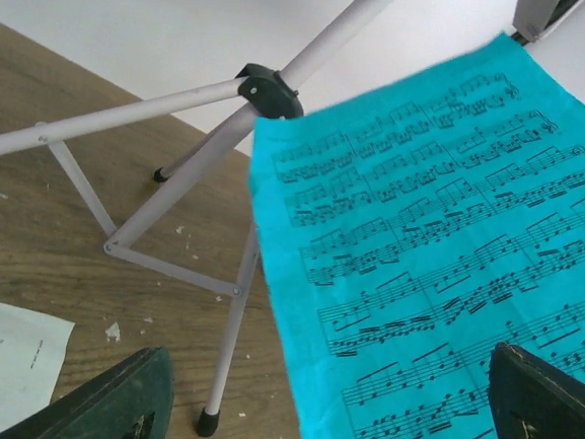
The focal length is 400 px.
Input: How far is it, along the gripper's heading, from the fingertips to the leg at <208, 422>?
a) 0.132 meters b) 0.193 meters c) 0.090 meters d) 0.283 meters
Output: b
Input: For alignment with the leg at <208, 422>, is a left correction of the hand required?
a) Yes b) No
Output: a
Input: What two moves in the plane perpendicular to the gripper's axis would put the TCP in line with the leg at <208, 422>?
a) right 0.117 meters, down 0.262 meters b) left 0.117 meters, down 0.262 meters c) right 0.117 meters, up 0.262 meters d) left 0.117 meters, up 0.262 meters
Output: b
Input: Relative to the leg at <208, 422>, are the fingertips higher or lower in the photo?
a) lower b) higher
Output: b
